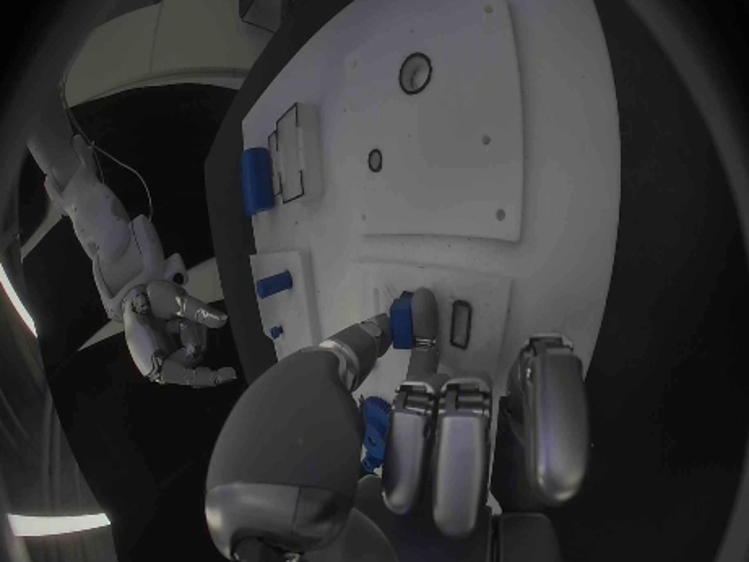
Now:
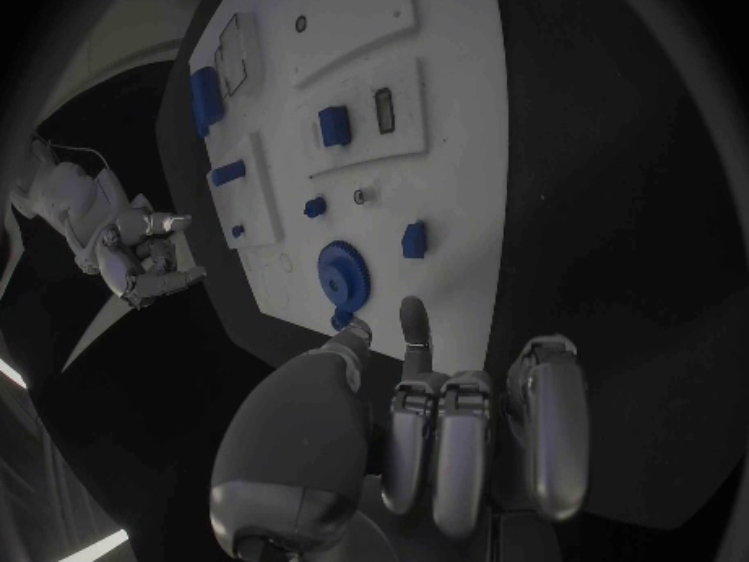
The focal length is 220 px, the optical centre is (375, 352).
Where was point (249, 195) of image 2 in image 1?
[293, 310]
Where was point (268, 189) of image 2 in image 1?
[315, 315]
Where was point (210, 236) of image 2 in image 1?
[246, 304]
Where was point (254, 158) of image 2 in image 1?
[302, 278]
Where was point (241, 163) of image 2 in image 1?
[288, 274]
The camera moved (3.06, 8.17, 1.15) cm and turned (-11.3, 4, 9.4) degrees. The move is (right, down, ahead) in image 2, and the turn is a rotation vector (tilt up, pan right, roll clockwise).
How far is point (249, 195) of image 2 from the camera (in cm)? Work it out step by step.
Same point in image 1: (293, 310)
Lens distortion: too large to triangulate
Depth by eye ≈ 21.1 cm
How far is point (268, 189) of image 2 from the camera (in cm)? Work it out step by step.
Same point in image 1: (315, 315)
Lens distortion: too large to triangulate
Depth by eye ≈ 20.2 cm
